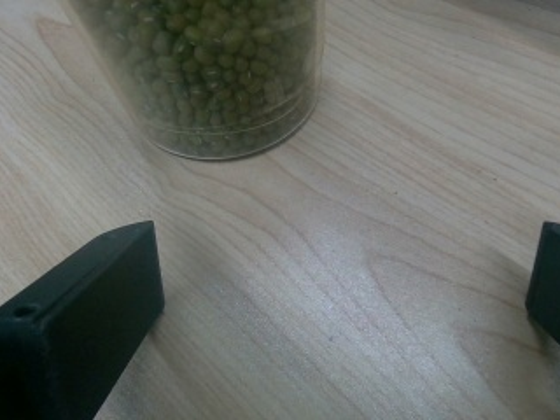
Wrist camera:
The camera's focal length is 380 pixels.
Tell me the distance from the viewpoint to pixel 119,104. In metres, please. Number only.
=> 0.100
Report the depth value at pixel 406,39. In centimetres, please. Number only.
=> 10.5
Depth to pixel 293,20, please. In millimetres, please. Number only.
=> 64
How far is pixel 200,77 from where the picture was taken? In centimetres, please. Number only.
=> 6.7
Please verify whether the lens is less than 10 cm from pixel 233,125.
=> Yep
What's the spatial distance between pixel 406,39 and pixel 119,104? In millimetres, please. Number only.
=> 79
